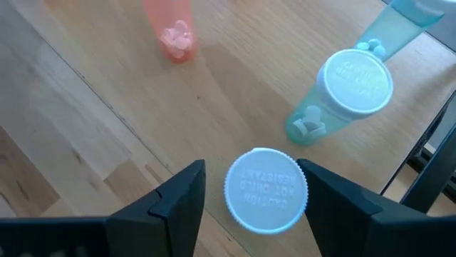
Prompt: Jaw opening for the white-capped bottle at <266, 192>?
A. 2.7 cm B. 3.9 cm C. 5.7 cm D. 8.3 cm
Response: A

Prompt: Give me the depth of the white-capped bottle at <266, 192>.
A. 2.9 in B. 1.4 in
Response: A

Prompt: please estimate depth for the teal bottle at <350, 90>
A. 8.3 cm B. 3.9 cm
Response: A

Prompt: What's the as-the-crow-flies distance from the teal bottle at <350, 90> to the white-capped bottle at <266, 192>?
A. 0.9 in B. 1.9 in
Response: B

